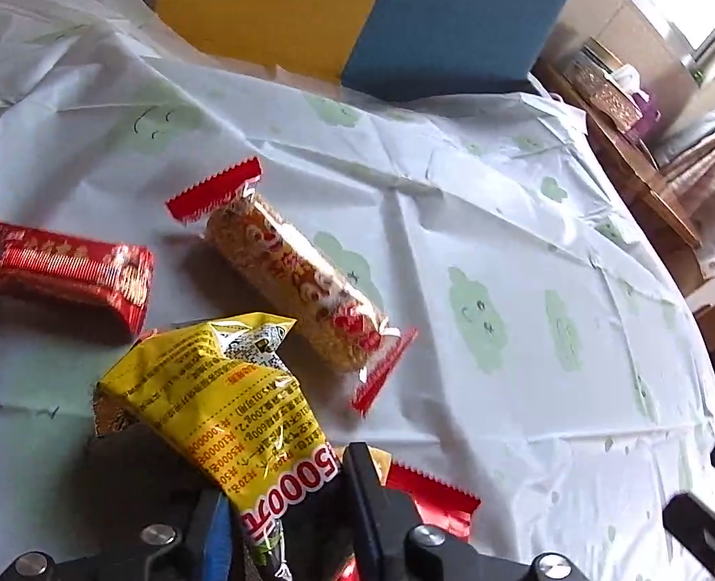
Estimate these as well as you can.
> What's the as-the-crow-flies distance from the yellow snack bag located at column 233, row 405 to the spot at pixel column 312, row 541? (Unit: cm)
roughly 4.0 cm
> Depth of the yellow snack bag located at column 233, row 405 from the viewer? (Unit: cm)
roughly 9.7 cm
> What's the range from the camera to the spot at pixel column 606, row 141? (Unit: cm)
roughly 79.6 cm
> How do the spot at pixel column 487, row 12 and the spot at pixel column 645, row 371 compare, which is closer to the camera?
the spot at pixel column 645, row 371
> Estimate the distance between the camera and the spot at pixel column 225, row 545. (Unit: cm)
roughly 7.8 cm
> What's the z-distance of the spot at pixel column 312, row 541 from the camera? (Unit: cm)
roughly 9.2 cm
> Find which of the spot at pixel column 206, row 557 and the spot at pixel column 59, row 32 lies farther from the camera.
the spot at pixel column 59, row 32
